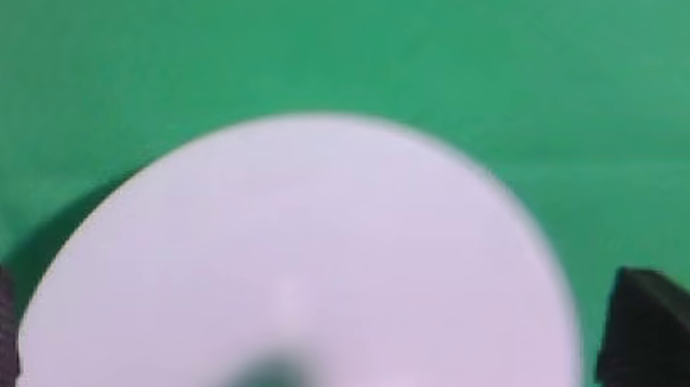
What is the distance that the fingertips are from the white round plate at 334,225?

66 millimetres

